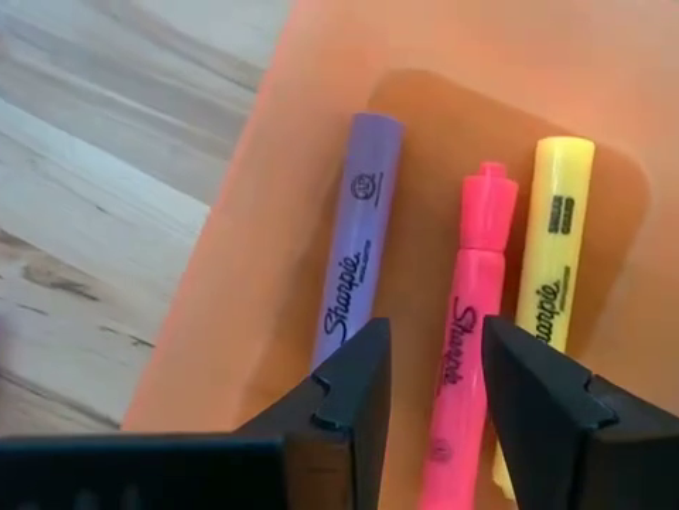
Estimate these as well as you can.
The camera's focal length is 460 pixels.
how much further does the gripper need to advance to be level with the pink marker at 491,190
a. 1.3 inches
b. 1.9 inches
b
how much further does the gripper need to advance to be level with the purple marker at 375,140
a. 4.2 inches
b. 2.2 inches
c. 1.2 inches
b
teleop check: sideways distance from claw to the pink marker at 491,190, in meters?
0.019 meters to the right.
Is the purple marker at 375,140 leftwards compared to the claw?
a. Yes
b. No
a
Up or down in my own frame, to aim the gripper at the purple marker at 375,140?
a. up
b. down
a
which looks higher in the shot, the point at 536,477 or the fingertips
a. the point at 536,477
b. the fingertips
b
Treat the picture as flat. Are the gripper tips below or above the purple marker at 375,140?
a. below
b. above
a
